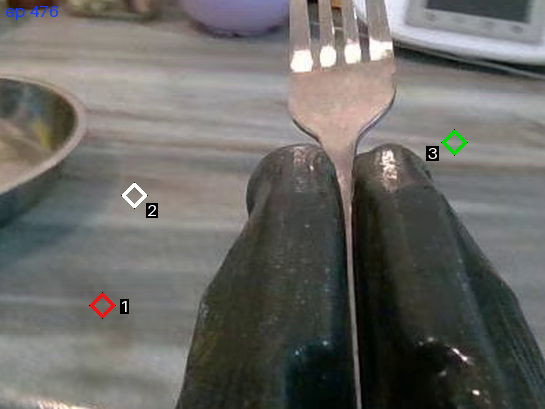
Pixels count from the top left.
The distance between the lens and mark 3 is 36 centimetres.
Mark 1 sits 23 centimetres from the camera.
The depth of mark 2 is 29 centimetres.
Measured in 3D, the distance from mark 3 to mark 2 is 21 centimetres.
